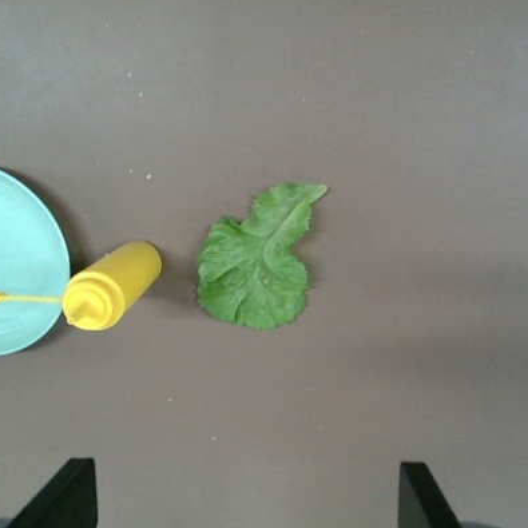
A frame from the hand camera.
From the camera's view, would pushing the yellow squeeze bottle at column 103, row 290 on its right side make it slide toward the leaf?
No.
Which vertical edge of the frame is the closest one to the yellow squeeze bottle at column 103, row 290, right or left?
Left.
